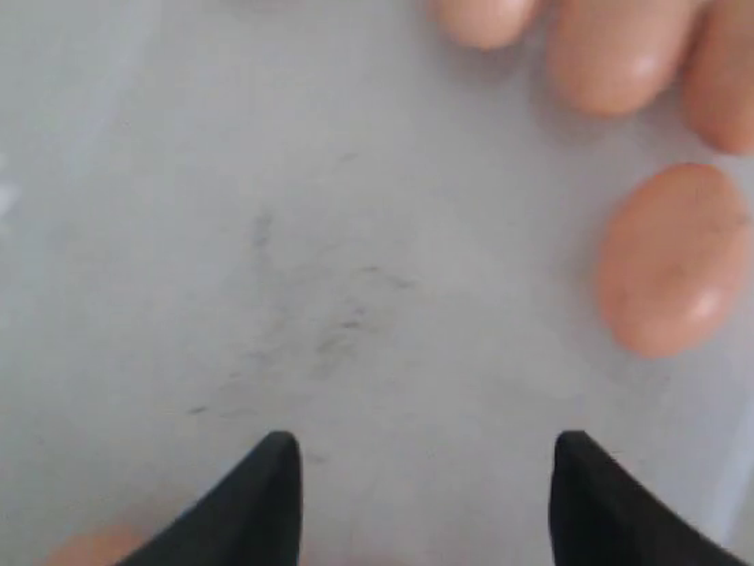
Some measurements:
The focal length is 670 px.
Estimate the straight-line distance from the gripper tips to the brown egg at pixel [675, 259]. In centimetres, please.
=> Around 10.2 centimetres, I'd say.
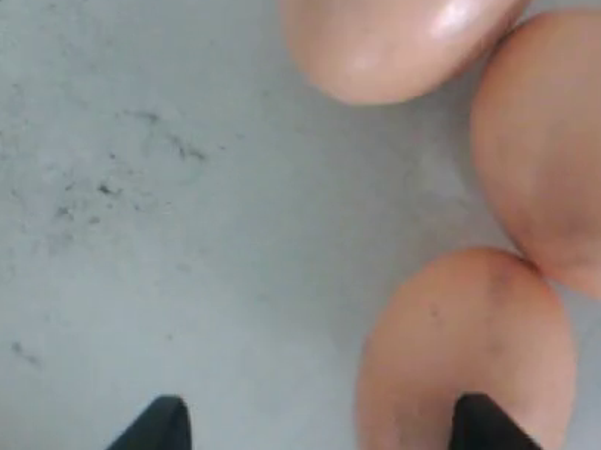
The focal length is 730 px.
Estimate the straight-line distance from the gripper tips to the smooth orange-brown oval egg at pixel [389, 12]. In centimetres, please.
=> Around 7.2 centimetres, I'd say.
